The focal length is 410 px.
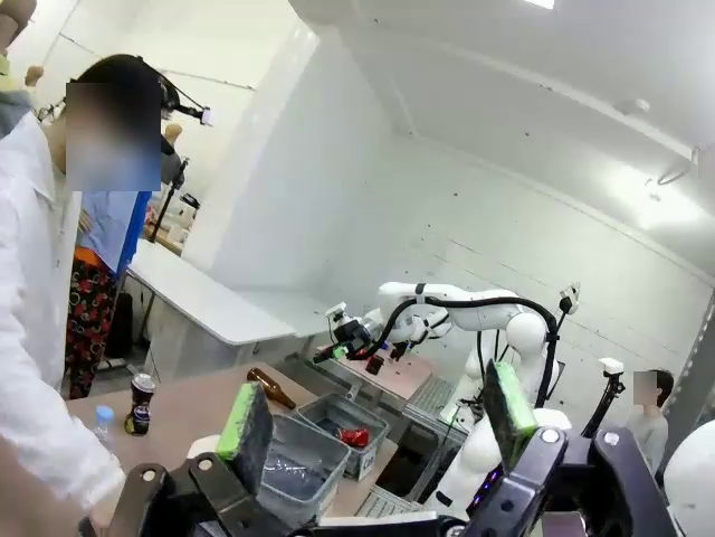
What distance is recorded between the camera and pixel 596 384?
323.1 cm

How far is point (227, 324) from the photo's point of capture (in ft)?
5.477

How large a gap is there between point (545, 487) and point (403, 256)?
3.764 meters

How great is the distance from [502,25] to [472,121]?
51.94 inches

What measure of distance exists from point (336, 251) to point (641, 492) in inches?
156.94

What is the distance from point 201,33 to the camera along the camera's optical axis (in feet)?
16.488

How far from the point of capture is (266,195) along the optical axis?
2517 mm

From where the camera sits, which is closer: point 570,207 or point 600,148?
point 600,148

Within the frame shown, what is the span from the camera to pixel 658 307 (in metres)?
3.035

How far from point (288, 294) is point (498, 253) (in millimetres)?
1904

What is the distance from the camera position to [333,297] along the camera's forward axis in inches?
158.09

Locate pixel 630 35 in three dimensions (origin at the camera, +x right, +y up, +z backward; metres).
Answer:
(1.090, 0.962, -1.154)

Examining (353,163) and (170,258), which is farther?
(353,163)

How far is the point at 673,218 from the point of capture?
2.405 meters

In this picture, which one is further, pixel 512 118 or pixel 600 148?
pixel 512 118

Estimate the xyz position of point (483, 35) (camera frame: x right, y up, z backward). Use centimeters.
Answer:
(63.4, 122.6, -175.7)

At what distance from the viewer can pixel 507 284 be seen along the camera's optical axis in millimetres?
3519

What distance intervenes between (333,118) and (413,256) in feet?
5.085

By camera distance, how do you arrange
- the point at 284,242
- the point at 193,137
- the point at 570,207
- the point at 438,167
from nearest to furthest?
the point at 284,242, the point at 570,207, the point at 438,167, the point at 193,137

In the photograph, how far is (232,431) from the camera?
10.9cm

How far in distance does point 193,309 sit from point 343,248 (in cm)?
247.8

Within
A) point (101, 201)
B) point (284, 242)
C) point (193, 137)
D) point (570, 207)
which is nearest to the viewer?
point (101, 201)

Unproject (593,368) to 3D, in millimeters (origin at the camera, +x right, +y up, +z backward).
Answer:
(2167, -864, -3249)
